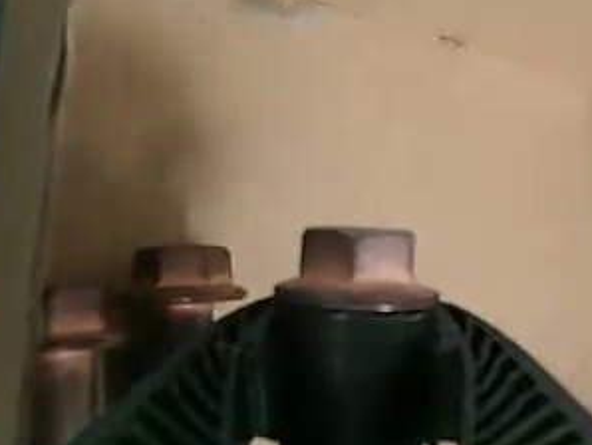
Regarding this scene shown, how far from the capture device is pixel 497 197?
0.672 feet

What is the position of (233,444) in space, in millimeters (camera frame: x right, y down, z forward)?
(-7, 24, 101)

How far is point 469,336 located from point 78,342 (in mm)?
59

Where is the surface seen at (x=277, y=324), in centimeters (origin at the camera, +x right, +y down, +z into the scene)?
(-0.2, 1.3, 11.5)

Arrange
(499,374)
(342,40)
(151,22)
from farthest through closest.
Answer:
(342,40) → (151,22) → (499,374)

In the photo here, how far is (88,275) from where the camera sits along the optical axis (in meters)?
0.155

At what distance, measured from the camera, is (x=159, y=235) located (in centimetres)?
16.3

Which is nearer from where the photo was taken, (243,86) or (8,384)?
(8,384)

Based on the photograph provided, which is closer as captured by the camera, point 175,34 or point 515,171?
point 175,34

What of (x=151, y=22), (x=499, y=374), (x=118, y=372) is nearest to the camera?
(x=499, y=374)

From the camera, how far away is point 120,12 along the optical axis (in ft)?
0.543

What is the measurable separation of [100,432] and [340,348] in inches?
1.13

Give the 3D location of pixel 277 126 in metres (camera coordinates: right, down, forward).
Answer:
(-0.004, -0.019, 0.178)

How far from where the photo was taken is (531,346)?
7.94 inches

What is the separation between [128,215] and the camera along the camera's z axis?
0.160 metres

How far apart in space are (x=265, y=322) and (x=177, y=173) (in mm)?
57

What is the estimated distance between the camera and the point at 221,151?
0.563 feet

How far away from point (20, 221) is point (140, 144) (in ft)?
0.166

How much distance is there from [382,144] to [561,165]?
5.4cm

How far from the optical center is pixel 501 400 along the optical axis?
4.03 inches

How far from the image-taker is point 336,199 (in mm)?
183

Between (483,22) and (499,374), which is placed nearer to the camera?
(499,374)

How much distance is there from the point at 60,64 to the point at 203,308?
5.0 cm
